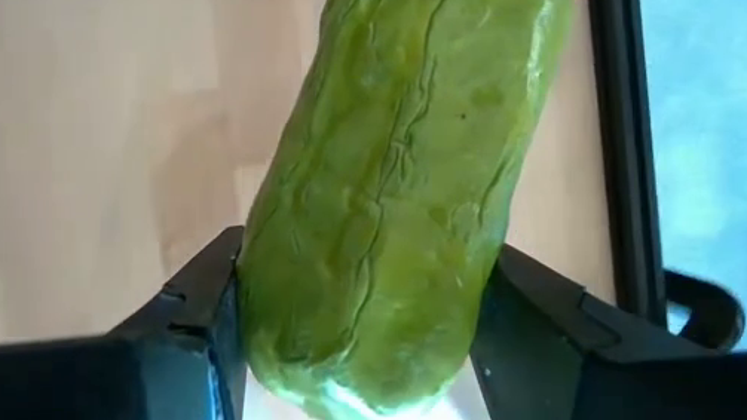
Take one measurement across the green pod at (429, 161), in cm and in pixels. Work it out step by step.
True size ~ 4.2 cm
Edge pixels: (289, 117), (515, 188)
Size in pixels = sqrt((515 - 289)**2 + (188 - 117)**2) = 237 px
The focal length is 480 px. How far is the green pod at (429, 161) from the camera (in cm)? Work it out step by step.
Distance from the camera = focal length * true size / size in pixels = 480 * 4.2 / 237 = 8.5 cm
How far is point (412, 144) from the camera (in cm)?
8.1
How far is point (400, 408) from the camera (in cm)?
8.1
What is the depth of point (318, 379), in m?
0.080
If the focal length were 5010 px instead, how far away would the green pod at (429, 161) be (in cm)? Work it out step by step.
Distance from the camera = focal length * true size / size in pixels = 5010 * 4.2 / 237 = 88.8 cm
